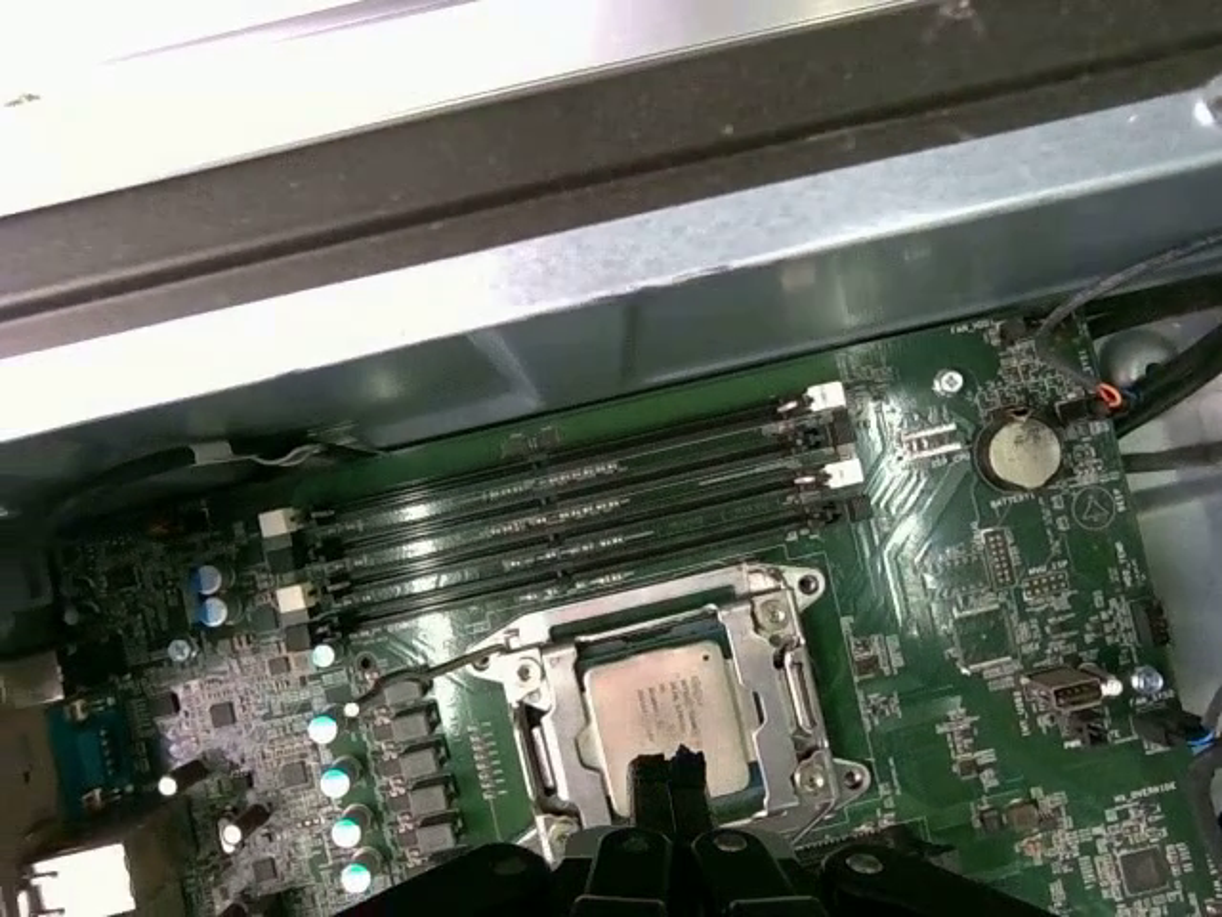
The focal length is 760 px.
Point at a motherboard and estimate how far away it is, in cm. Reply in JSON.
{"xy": [846, 574], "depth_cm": 21.3}
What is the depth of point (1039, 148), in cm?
6.5
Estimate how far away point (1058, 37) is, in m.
0.07
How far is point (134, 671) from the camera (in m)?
0.21
